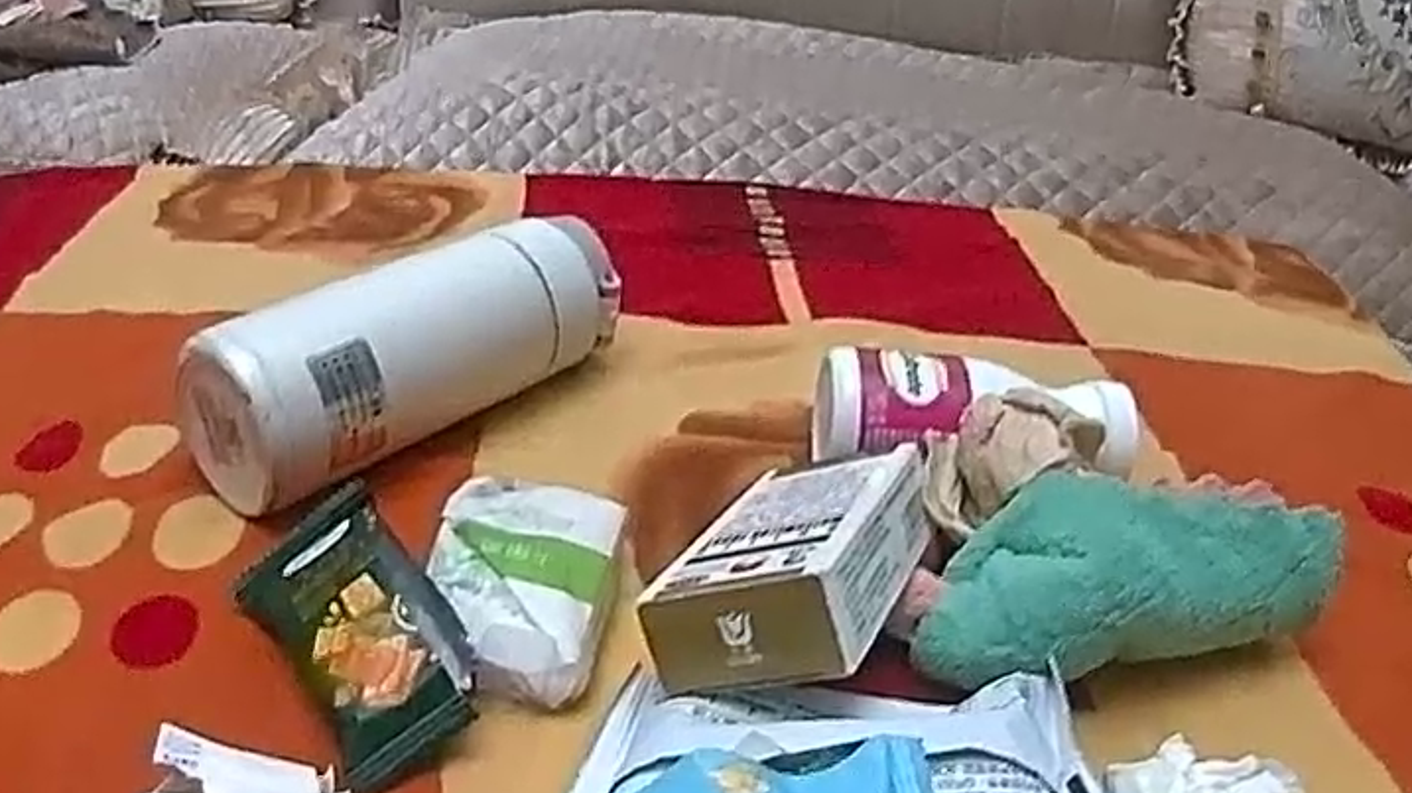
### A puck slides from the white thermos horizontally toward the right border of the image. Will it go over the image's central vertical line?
yes

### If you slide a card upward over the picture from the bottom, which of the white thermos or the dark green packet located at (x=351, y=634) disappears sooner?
the dark green packet

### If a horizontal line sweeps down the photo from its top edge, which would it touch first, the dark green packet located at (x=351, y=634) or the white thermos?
the white thermos

